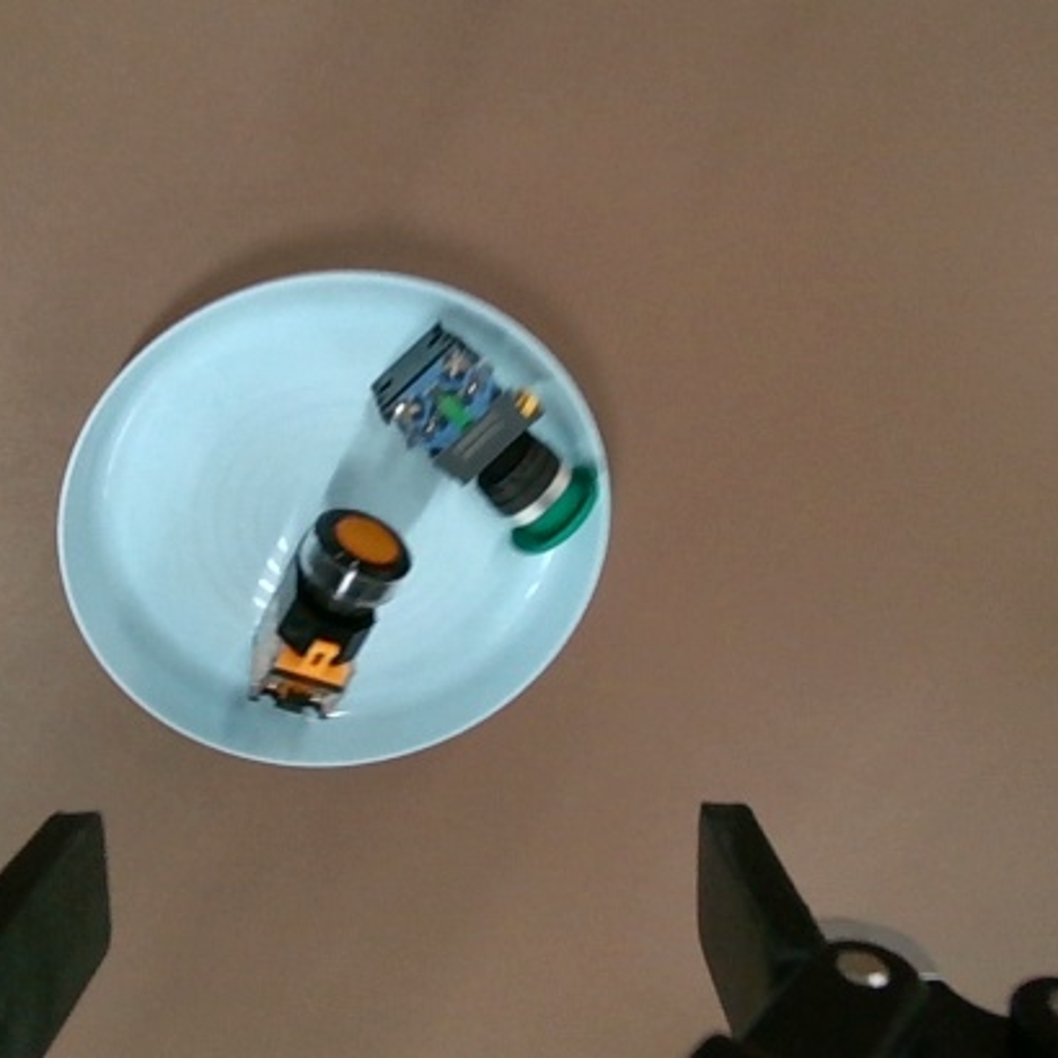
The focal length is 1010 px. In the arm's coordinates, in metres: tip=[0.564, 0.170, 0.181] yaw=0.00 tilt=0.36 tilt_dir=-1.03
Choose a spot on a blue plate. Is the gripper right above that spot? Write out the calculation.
Blue plate: pixel (236, 430)
Where the gripper would land: (331, 418)
Offset right in the image ≈ -0.032 m
Offset up in the image ≈ -0.001 m
Image right, in the arm's axes = (cos(yaw), sin(yaw)) = (cos(0.00), sin(0.00)) = (1.000, 0.000)
Image up, in the arm's axes = (-sin(yaw), cos(yaw)) = (0.000, 1.000)
Move = offset right × image right + offset up × image up = -0.032 × (1.000, 0.000) + (-0.001) × (0.000, 1.000) = (-0.032, -0.001) m
Target = tip + move = (0.564, 0.170) + (-0.032, -0.001) = (0.532, 0.169) m
Distance to move = √((-0.032)² + (-0.001)²) = 0.032 m
Lined up (within 0.02 m)? 0.032 ≥ 0.02, so no
